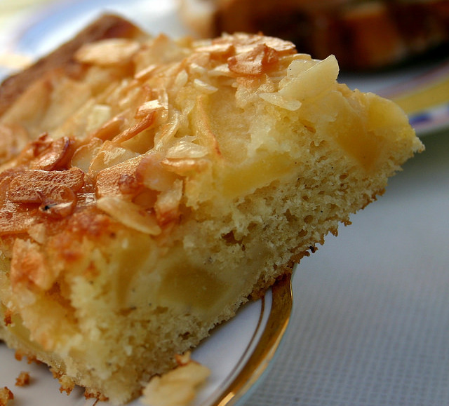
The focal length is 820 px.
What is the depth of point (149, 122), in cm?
17.3
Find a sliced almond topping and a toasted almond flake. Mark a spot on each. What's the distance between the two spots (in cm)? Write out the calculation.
Sliced almond topping: pixel (48, 190), depth ≈ 16.6 cm
Toasted almond flake: pixel (108, 52), depth ≈ 22.1 cm
Offset in the image plane ≈ 3.8 cm
Depth offset = 22.1 - 16.6 = 5.5 cm
Straight-line distance = sqrt(offset in the image plane^2 + depth offset^2) = sqrt(3.8^2 + 5.5^2) = 6.7 cm
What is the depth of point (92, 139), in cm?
18.0
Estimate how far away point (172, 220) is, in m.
0.16
